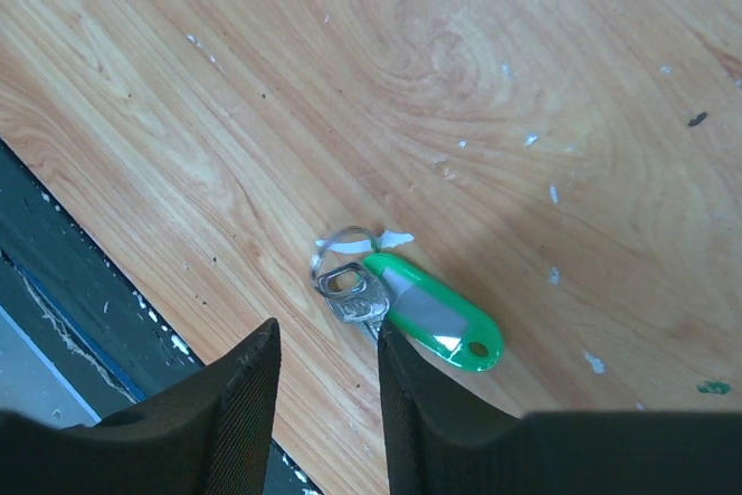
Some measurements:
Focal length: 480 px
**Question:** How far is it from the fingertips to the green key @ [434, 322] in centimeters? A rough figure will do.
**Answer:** 3 centimeters

